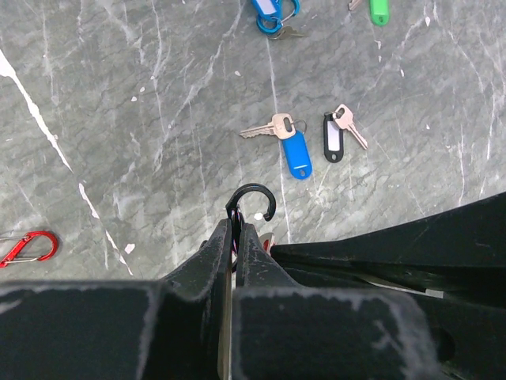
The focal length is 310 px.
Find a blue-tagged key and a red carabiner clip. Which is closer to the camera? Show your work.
Blue-tagged key: at (294, 146), depth ≈ 29.0 cm
Red carabiner clip: at (16, 251), depth ≈ 22.3 cm
Comparison: 22.3 < 29.0
Closer to the camera: red carabiner clip
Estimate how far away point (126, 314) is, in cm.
3.6
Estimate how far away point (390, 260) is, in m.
0.098
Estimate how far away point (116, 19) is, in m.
0.251
